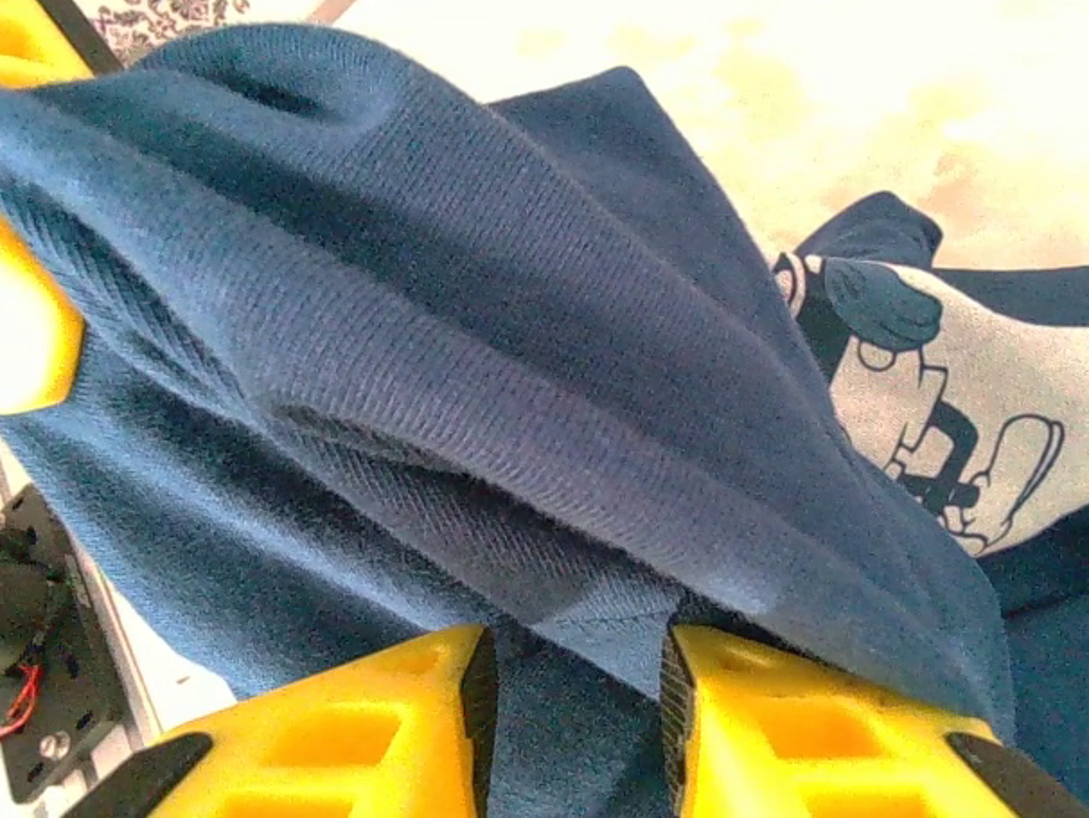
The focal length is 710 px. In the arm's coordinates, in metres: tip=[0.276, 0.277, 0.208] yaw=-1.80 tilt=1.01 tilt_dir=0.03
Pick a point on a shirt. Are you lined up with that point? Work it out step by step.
Shirt: at (450, 315)
Spot straight below the gripper: (580, 661)
Offset right in the image: about 0.004 m
Offset up in the image: about 0.026 m
Image right, in the arm's axes = (cos(yaw), sin(yaw)) = (cos(-1.80), sin(-1.80)) = (-0.227, -0.974)
Image up, in the arm's axes = (-sin(yaw), cos(yaw)) = (0.974, -0.227)
Move = offset right * image right + offset up * image up = 0.004 * (-0.227, -0.974) + 0.026 * (0.974, -0.227) = (0.024, -0.010) m
New position = tip + move = (0.276, 0.277) + (0.024, -0.010) = (0.300, 0.267) m
Length of the move = sqrt(0.024^2 + (-0.010)^2) = 0.026 m
Lined up (within 0.02 m)? 0.026 >= 0.02, so no
